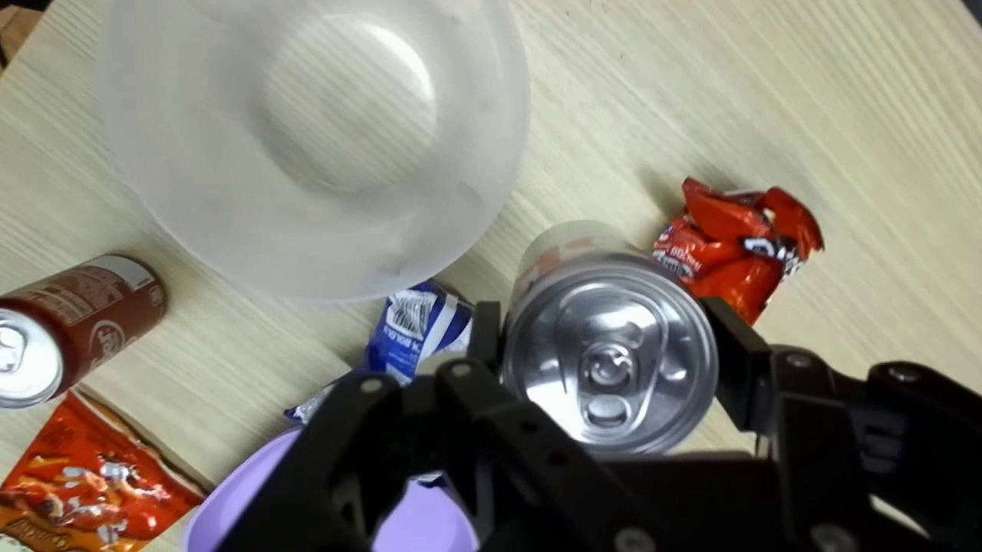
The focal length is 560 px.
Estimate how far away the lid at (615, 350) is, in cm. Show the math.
Actual span ≈ 5.6 cm
Opposite edges: (534, 287), (702, 417)
Span in the image = √((702 - 534)² + (417 - 287)²) = 212 px
Distance from the camera = focal length · actual span / span in the image = 560 · 5.6 / 212 = 14.8 cm
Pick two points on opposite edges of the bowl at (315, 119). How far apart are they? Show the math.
Actual span ≈ 19.7 cm
Opposite edges: (115, 151), (522, 151)
Span in the image = 522 - 115 = 407 px
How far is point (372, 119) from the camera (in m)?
0.351
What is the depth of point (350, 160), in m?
0.357
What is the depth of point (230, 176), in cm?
33.5
